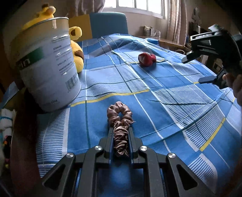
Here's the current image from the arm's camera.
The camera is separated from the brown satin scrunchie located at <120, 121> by 4.8 in.
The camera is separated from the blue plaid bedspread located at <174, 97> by 6.8 in.
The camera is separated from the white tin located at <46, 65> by 3.8 in.
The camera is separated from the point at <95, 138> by 4.6 in.
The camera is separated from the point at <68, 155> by 2.4 in.
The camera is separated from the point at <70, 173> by 1.8 in.
